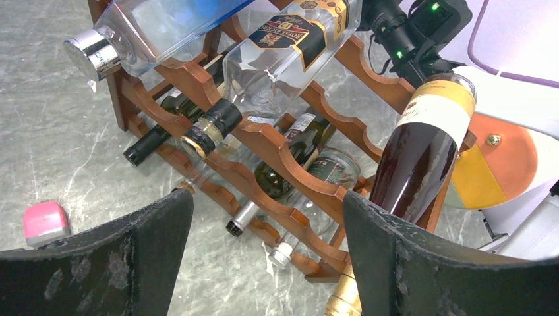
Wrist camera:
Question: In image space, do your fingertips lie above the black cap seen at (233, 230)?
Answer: yes

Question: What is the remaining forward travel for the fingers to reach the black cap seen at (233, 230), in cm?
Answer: 11.6

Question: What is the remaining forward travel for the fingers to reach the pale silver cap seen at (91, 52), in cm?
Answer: 11.0

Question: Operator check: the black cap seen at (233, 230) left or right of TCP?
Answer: left

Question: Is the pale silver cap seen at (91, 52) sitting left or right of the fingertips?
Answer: left

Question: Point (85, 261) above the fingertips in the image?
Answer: no

